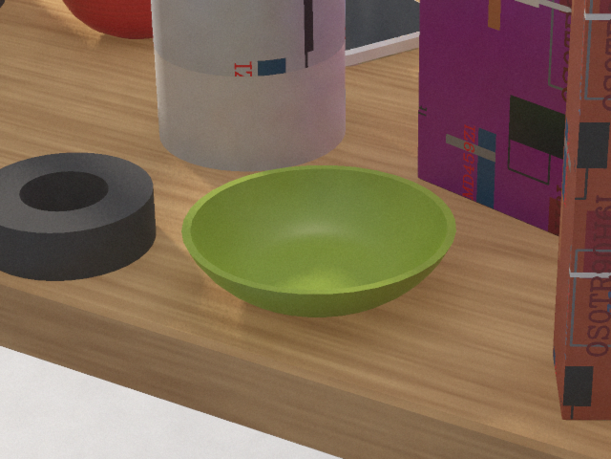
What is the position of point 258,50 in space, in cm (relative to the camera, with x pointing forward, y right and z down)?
(68.4, -1.8, -6.7)

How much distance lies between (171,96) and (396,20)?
0.502 feet

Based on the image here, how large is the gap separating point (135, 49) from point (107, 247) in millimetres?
206

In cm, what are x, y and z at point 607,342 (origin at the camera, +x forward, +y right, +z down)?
(53.9, 9.0, 3.4)

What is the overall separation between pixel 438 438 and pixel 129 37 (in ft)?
1.054

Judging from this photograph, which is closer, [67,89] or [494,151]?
[494,151]

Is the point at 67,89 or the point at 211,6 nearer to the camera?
the point at 211,6

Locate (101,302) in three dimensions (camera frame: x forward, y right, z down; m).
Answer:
(0.621, -0.070, 0.025)

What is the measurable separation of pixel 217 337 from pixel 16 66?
252 mm

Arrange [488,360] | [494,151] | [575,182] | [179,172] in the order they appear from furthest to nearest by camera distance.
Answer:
[179,172], [494,151], [488,360], [575,182]

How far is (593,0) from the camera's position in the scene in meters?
0.489

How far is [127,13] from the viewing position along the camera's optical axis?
2.614ft

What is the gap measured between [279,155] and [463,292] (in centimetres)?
11.7

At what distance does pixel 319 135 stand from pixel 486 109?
0.265ft

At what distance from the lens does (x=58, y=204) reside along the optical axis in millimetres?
673

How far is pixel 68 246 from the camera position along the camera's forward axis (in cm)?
62.8

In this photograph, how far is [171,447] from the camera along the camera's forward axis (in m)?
2.100

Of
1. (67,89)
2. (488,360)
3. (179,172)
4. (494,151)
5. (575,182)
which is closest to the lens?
(575,182)

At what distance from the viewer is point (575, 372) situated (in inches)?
21.42

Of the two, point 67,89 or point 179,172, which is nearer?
point 179,172

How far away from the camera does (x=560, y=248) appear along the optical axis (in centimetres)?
55.8

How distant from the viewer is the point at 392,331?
1.970 feet

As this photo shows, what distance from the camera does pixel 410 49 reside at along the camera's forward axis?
0.810 meters
